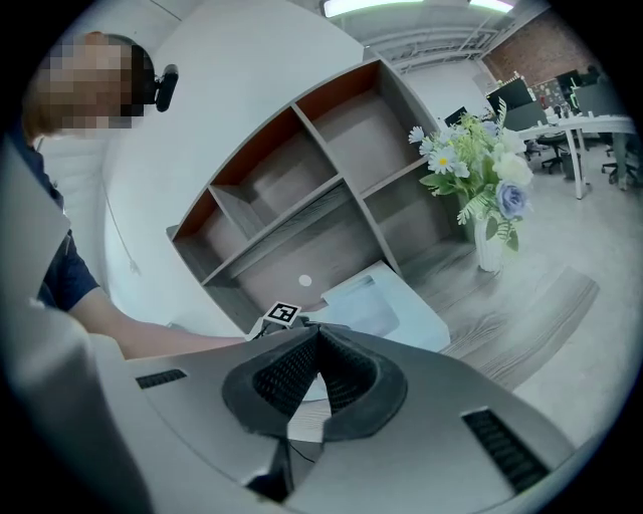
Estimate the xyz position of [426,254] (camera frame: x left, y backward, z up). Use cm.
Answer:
(-34.5, -44.1, 0.0)

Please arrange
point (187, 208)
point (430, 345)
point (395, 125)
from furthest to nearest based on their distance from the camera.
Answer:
point (187, 208) > point (395, 125) > point (430, 345)

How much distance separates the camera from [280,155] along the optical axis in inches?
16.55

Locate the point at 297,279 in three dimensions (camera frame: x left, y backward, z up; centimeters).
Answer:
(9.0, -57.0, -9.6)

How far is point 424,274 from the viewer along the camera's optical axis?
37.6 cm

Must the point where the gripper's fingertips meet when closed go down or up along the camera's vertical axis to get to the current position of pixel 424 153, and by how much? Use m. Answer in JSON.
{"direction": "up", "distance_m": 0.210}

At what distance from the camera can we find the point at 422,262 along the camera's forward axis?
42.3 centimetres

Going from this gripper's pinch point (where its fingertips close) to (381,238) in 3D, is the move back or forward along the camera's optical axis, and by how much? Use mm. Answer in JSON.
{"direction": "forward", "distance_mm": 242}

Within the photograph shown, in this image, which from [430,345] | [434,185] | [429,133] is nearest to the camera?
[430,345]

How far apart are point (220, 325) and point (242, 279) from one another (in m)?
0.452

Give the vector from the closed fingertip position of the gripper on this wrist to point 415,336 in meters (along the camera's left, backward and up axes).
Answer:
(-0.156, -0.095, -0.078)

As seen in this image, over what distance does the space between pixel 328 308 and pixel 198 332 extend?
1069 millimetres

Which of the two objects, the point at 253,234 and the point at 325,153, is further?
the point at 253,234

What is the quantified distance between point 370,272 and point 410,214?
0.227m

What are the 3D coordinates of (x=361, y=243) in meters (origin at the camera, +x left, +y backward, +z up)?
(-0.131, -0.489, 0.037)

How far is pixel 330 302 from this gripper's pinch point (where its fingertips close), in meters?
0.439

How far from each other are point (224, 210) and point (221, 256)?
0.294m

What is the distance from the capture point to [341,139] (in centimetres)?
38.4

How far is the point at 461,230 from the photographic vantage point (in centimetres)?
36.9

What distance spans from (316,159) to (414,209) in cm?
34.0

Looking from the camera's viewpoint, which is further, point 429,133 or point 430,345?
point 429,133

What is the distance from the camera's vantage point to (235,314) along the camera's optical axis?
548 millimetres

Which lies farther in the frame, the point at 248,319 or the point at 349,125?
the point at 248,319

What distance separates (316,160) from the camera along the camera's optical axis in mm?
415

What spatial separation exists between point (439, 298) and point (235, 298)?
0.708 metres

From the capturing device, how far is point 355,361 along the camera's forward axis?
0.071m

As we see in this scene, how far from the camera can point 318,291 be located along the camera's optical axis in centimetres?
57.6
